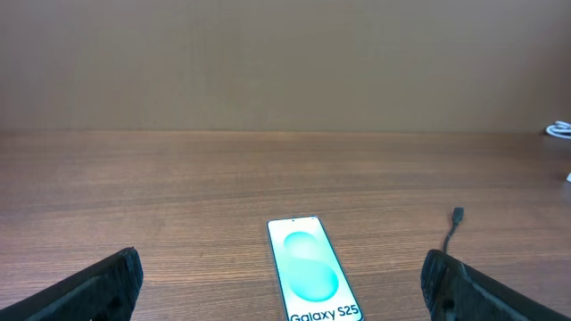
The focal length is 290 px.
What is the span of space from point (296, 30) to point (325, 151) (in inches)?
9.11

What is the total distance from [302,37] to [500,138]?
0.535 m

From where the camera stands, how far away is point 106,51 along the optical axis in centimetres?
50.6

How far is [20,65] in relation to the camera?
497 mm

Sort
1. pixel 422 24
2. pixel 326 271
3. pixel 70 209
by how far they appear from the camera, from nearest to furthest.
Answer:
pixel 326 271, pixel 70 209, pixel 422 24

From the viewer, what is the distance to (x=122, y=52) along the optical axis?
20.11 inches

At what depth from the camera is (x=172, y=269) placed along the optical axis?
30.0cm

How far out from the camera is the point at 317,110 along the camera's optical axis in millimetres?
623

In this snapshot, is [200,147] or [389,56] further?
[389,56]

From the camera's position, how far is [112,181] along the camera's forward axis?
0.429 meters

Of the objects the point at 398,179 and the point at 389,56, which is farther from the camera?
the point at 389,56

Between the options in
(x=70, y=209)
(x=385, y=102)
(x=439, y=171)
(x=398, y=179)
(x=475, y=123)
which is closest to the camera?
(x=70, y=209)

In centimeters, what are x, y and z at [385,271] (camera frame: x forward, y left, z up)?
(31.7, -11.0, -12.1)

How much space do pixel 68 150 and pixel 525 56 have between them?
3.089ft

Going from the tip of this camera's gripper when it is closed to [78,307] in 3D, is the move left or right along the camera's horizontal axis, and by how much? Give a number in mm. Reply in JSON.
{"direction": "left", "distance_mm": 48}

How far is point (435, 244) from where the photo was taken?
1.176 ft

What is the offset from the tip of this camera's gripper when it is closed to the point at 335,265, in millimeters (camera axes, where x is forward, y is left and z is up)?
(215, -54, -78)

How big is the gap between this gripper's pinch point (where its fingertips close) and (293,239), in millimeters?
252

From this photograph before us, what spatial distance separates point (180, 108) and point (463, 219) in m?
0.527

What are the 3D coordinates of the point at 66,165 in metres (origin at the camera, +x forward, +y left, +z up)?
(0.459, 0.352, -0.006)

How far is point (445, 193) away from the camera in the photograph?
464mm

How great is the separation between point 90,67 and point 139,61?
0.282 ft

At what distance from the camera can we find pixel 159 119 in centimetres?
58.2

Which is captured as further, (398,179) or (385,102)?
(385,102)

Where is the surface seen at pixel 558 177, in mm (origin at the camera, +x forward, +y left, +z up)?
(534, -508, -31)

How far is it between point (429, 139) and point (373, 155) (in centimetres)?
18.4

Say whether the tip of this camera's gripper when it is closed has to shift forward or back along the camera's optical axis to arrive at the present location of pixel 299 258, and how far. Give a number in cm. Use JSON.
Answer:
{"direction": "forward", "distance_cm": 22.1}
